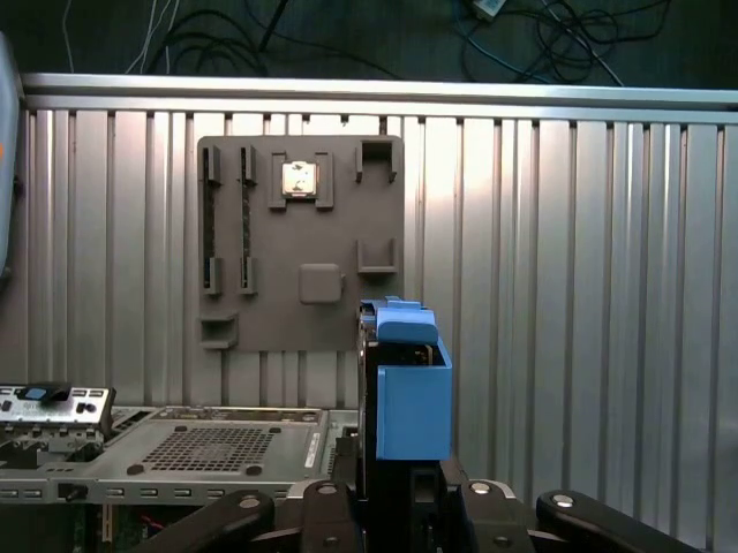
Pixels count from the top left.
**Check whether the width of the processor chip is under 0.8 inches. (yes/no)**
no

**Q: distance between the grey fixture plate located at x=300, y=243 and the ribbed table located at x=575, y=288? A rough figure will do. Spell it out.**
eleven inches

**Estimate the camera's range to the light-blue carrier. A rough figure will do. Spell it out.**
four inches

